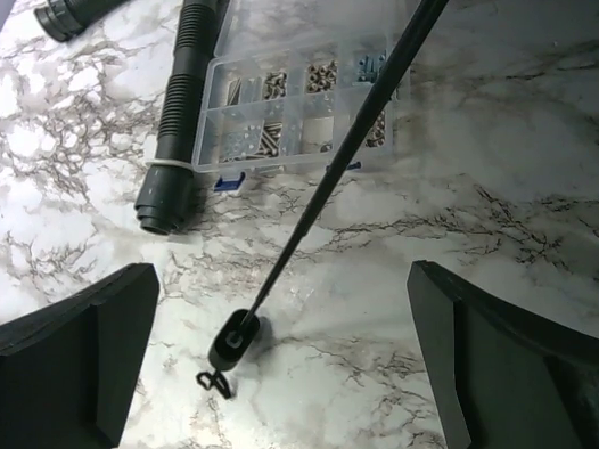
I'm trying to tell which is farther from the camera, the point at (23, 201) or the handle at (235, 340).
That would be the point at (23, 201).
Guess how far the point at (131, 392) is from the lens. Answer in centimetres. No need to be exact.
Looks like 12 cm.
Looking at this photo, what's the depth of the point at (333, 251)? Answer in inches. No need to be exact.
It's 16 in away.
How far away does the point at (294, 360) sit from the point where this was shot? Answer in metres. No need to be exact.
Looks like 0.39 m.
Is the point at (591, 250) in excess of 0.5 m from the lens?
no
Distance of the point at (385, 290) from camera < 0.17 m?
no
